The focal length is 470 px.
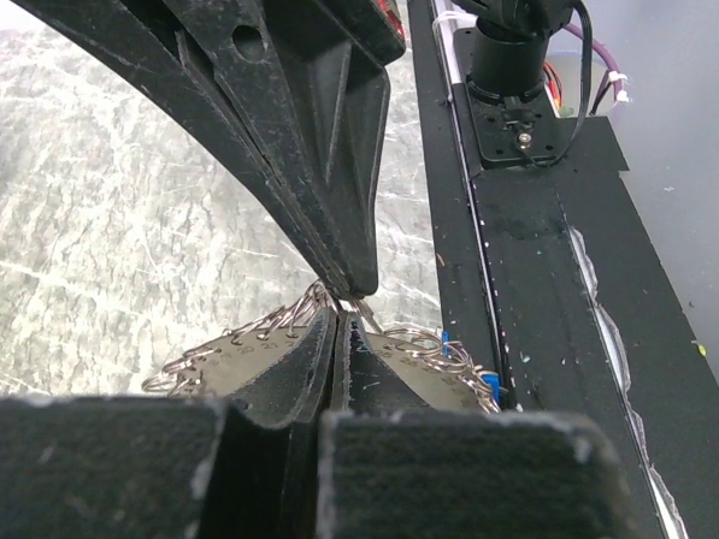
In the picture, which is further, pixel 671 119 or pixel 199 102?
pixel 671 119

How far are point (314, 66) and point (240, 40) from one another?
36mm

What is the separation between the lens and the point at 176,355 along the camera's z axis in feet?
1.06

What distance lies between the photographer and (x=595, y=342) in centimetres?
29.5

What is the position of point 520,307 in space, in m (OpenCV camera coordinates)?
(0.108, 0.025, 0.315)

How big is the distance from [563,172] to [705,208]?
0.333 feet

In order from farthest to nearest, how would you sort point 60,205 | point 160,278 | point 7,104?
point 7,104, point 60,205, point 160,278

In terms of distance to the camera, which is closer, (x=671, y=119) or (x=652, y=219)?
(x=652, y=219)

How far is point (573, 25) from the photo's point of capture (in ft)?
1.48

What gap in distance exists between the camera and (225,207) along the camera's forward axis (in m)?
0.40

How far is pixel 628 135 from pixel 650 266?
13.3 cm

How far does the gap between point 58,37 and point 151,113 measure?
24.5 centimetres

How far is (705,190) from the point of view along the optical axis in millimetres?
348

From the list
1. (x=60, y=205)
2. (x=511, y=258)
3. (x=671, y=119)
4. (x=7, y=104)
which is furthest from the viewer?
(x=7, y=104)

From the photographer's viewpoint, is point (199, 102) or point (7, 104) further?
point (7, 104)

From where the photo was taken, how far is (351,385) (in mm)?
88

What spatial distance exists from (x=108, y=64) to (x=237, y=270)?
0.824 feet

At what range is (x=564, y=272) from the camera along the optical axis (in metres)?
0.33

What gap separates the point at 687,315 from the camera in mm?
296

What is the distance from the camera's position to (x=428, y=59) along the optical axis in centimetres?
48.7

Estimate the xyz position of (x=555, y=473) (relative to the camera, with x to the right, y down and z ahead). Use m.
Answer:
(0.013, 0.013, 0.031)

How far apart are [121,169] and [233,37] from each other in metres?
0.39

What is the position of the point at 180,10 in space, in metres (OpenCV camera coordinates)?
(-0.040, -0.058, 0.105)
